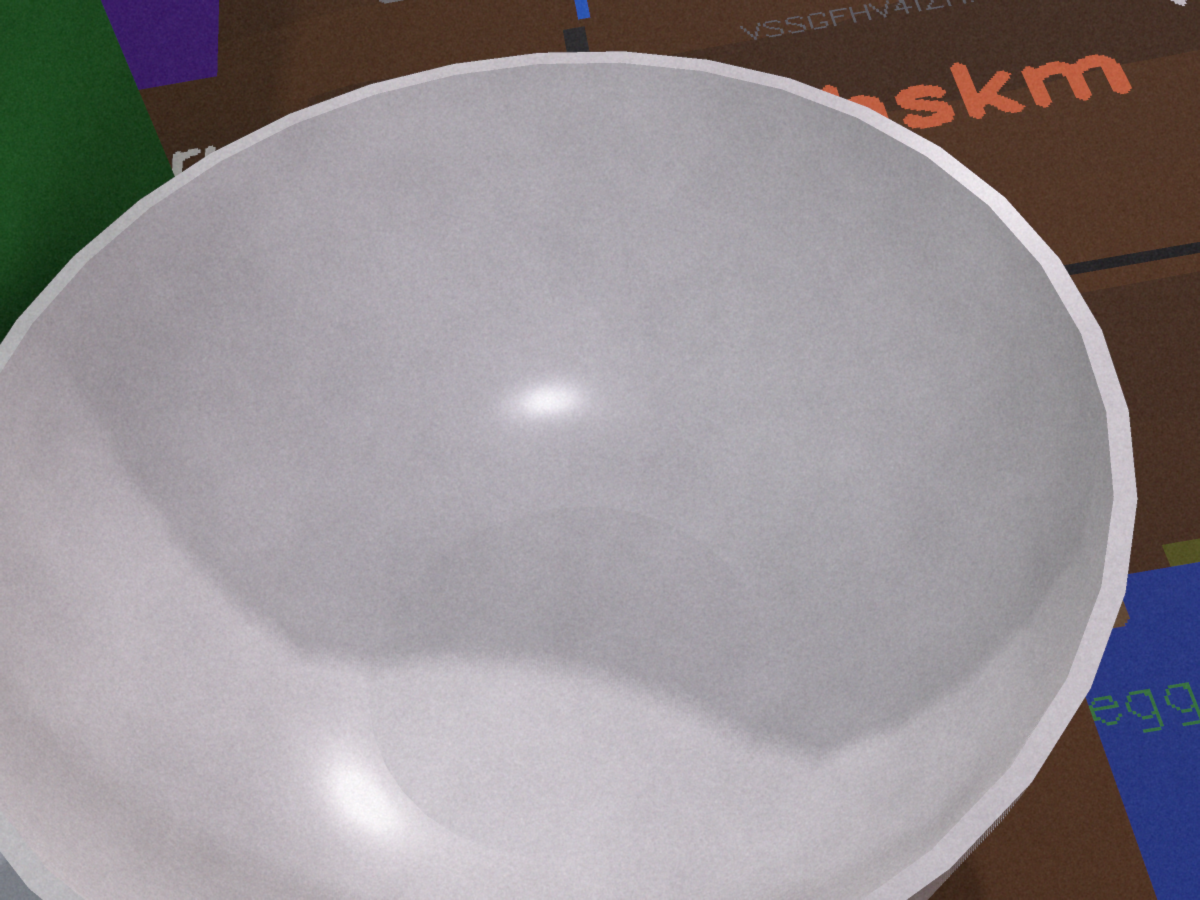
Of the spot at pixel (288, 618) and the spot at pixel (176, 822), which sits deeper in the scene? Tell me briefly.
Probably the spot at pixel (288, 618).
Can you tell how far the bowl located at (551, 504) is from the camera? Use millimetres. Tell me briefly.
Estimated at 311 millimeters.
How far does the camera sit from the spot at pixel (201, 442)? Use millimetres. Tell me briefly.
I'd estimate 294 millimeters.
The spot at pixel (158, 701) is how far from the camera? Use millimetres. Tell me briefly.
It's roughly 270 millimeters from the lens.
